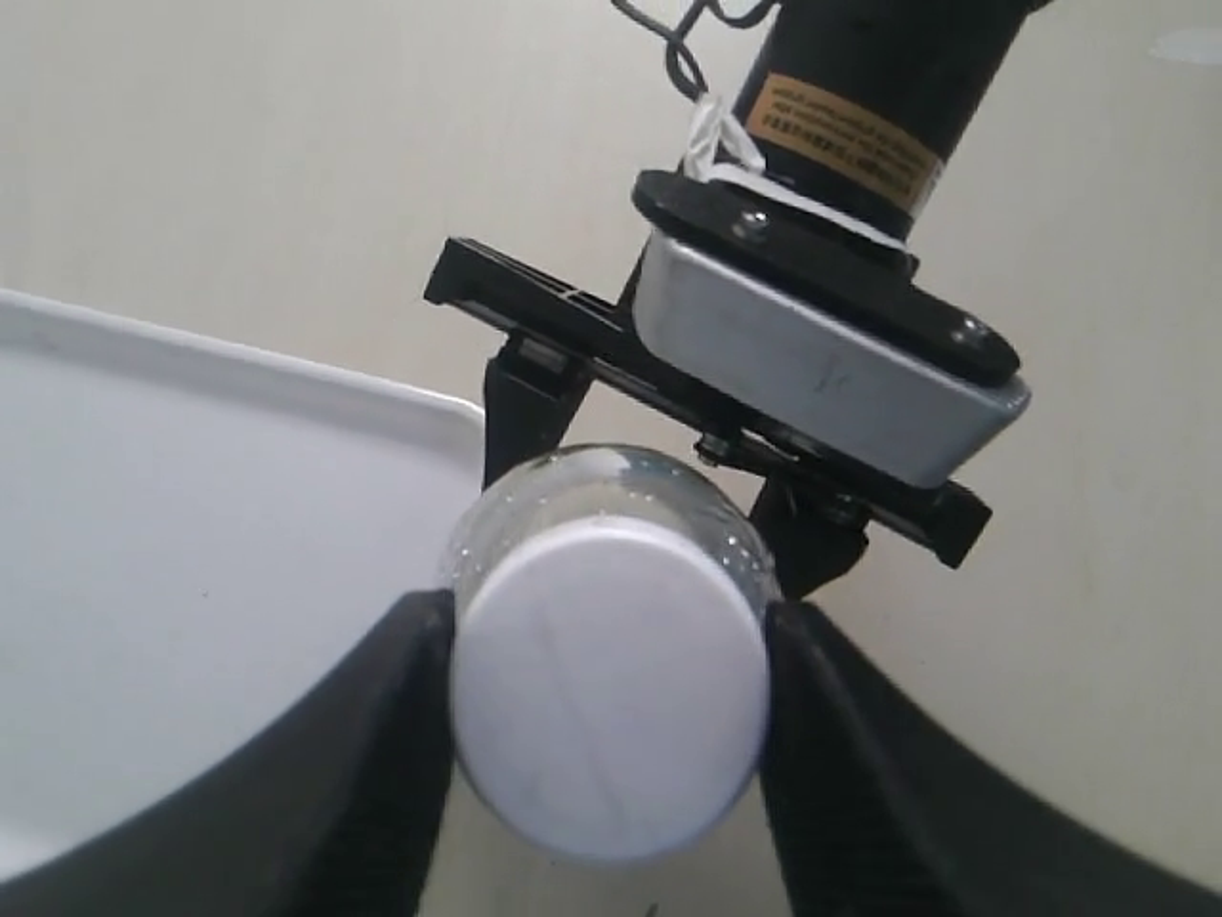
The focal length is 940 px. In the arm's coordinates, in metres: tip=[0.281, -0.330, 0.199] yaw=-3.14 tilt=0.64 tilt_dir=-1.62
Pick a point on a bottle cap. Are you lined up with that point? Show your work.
Bottle cap: at (608, 686)
Going straight down, the gripper lands at: (588, 679)
Offset right in the picture ≈ -0.002 m
Offset up in the picture ≈ -0.003 m
Picture right, in the arm's axes = (cos(yaw), sin(yaw)) = (cos(-3.14), sin(-3.14)) = (-1.000, -0.002)
Picture up, in the arm's axes = (-sin(yaw), cos(yaw)) = (0.002, -1.000)
Move = offset right · picture right + offset up · picture up = -0.002 · (-1.000, -0.002) + (-0.003) · (0.002, -1.000) = (0.002, 0.003) m
New position = tip + move = (0.281, -0.330) + (0.002, 0.003) = (0.283, -0.327) m
Length of the move = √(0.002² + 0.003²) = 0.004 m
Lined up (within 0.02 m)? 0.004 < 0.02, so yes
